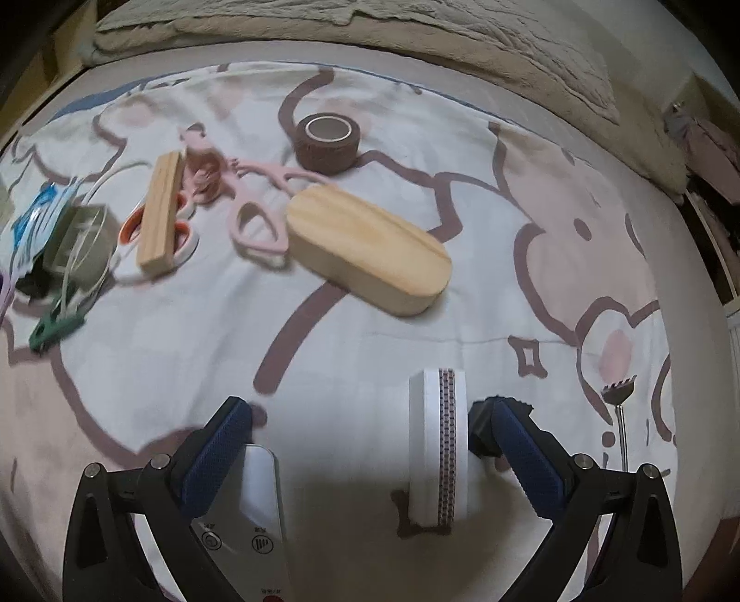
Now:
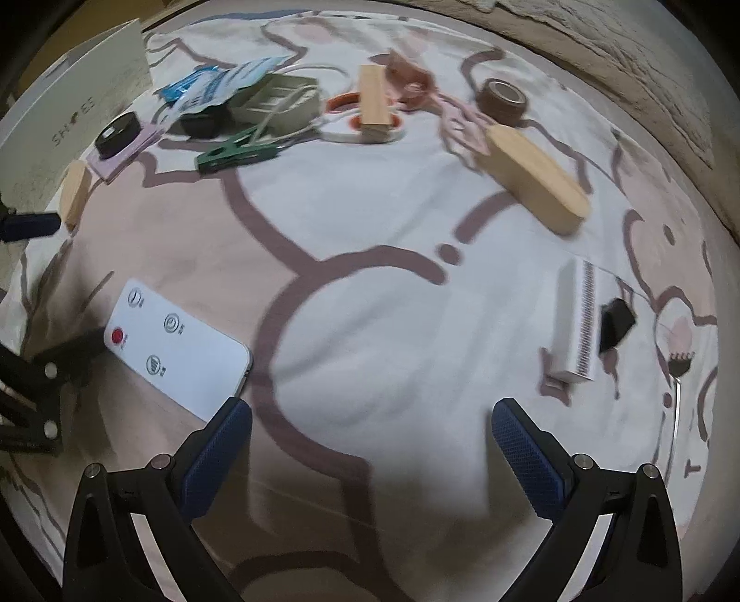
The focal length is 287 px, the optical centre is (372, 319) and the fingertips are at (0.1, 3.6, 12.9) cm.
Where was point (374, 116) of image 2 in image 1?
[150, 248]
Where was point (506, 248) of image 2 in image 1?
[324, 379]
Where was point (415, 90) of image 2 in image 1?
[202, 180]
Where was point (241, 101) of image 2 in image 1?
[51, 254]
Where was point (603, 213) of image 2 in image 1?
[481, 252]
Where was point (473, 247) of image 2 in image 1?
[278, 396]
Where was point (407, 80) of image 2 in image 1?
[196, 167]
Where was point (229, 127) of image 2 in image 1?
[53, 282]
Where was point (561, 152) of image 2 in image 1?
[415, 183]
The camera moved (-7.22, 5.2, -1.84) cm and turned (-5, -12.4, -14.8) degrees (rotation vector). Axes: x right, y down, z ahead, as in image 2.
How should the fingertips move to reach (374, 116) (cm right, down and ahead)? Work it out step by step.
Same point in image 1: (150, 248)
Lens distortion: too large to triangulate
Estimated depth ≈ 13.9 cm
Right of the camera ≈ 0.2 cm
Down from the camera ≈ -12.0 cm
Offset = (right, down, depth) - fingertips = (0.2, -12.0, 13.9) - (0.1, 3.6, 12.9) = (0.1, -15.6, 1.0) cm
Between the fingers? no
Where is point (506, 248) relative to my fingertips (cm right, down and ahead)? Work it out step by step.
Same point in image 1: (324, 379)
Lens distortion: too large to triangulate
Estimated depth ≈ 14.2 cm
Right of the camera ≈ 7.4 cm
Down from the camera ≈ -3.9 cm
Offset = (right, down, depth) - fingertips = (7.4, -3.9, 14.2) - (0.1, 3.6, 12.9) = (7.3, -7.5, 1.3) cm
Between the fingers? no
